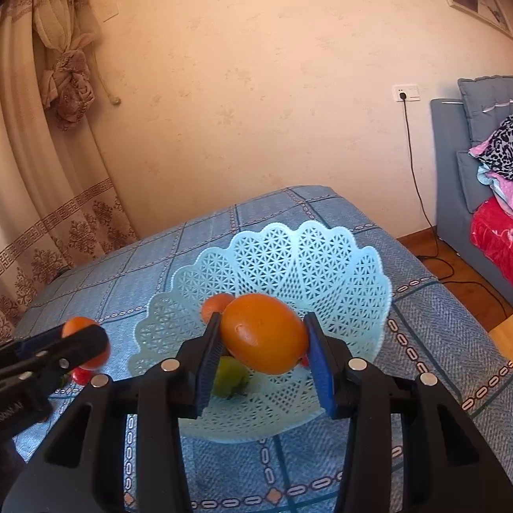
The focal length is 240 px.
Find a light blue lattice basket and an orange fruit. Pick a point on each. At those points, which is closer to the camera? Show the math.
Light blue lattice basket: at (315, 268), depth ≈ 23.3 cm
Orange fruit: at (263, 334), depth ≈ 10.0 cm
Depths: 10.0 < 23.3
Answer: orange fruit
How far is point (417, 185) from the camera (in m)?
1.145
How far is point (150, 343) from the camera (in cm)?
19.8
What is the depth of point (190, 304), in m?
0.250
